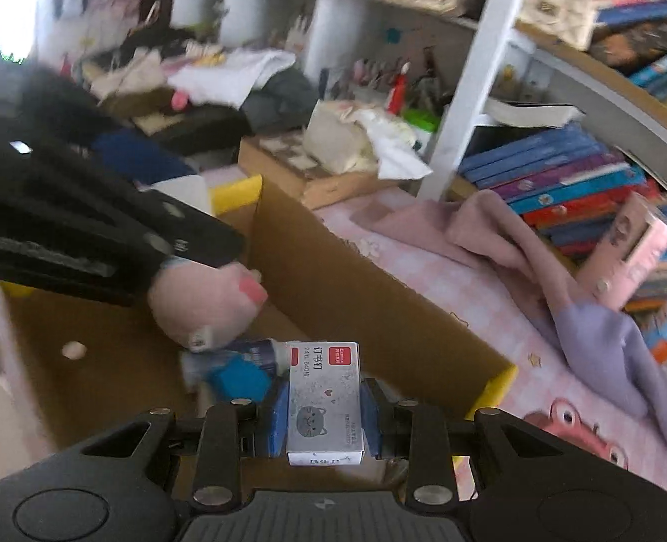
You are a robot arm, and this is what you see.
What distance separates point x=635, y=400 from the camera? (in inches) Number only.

13.3

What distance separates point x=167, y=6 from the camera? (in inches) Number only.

60.4

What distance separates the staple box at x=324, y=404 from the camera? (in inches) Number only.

4.9

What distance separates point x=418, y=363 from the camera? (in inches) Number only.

9.6

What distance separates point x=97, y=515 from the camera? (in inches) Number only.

1.6

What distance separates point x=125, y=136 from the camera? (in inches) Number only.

5.3

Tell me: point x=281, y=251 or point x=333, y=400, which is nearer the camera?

point x=333, y=400

